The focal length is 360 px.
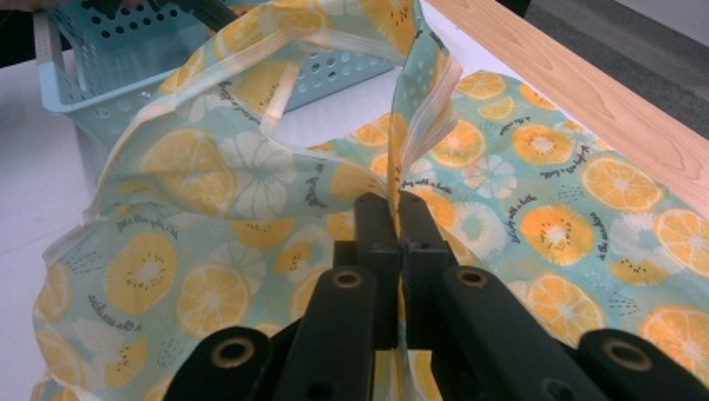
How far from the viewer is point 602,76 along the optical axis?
0.37m

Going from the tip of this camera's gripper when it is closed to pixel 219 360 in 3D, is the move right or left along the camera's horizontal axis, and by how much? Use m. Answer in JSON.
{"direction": "left", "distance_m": 0.030}

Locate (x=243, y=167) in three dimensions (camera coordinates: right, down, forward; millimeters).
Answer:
(-49, -14, 162)

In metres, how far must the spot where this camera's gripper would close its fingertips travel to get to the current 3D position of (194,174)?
0.10

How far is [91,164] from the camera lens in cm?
31.9

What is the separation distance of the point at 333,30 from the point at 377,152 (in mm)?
175

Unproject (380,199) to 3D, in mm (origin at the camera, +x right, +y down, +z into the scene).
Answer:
(9, 0, 122)

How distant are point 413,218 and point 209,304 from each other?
0.635 feet

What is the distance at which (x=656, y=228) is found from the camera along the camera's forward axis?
244 mm

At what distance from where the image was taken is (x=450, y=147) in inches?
11.93

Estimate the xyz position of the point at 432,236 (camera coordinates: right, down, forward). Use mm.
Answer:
(18, 8, 85)

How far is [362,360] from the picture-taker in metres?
0.05

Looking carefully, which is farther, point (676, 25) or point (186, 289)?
point (676, 25)

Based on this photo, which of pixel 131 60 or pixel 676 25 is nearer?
pixel 131 60

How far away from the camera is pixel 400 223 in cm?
9.1

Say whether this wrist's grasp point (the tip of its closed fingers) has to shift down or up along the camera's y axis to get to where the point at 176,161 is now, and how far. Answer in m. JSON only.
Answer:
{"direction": "up", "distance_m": 0.023}

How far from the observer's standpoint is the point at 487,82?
1.100 feet

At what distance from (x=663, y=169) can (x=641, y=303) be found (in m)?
0.15

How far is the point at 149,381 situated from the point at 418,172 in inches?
9.04

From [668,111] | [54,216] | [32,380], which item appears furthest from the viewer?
[668,111]

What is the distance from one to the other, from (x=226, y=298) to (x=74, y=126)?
0.825 feet

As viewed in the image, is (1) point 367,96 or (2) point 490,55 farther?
(2) point 490,55

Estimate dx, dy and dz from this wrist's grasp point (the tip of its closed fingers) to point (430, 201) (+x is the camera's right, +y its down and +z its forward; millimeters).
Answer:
(50, -5, 165)

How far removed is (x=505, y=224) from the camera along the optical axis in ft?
0.86

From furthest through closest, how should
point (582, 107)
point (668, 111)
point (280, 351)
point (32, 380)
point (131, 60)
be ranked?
point (668, 111)
point (131, 60)
point (582, 107)
point (32, 380)
point (280, 351)

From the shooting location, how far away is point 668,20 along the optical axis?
4.191 ft

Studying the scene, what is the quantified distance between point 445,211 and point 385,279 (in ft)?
0.66
